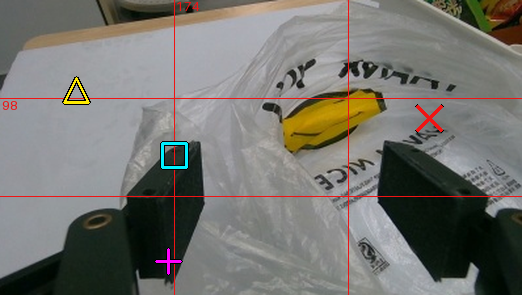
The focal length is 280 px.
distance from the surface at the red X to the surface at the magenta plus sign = 0.274m
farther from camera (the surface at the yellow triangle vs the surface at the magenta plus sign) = the surface at the yellow triangle
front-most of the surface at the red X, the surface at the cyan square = the surface at the cyan square
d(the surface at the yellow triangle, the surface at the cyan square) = 0.271m
